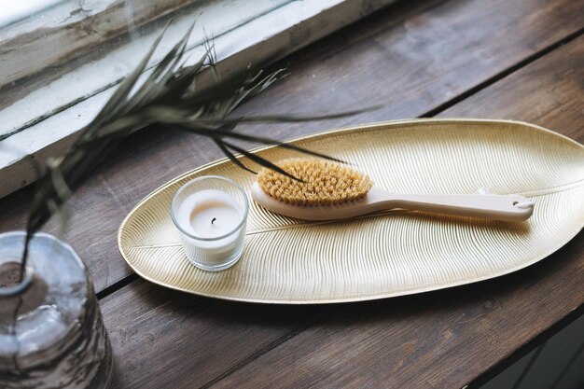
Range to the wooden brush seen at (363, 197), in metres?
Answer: 0.828 metres
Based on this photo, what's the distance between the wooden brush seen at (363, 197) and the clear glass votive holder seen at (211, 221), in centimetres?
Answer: 12.8 centimetres
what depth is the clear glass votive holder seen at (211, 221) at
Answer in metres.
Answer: 0.801 metres
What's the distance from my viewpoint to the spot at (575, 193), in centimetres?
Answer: 85.5 centimetres
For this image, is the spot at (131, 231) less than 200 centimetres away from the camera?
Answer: yes
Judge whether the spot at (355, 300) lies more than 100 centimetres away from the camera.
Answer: no
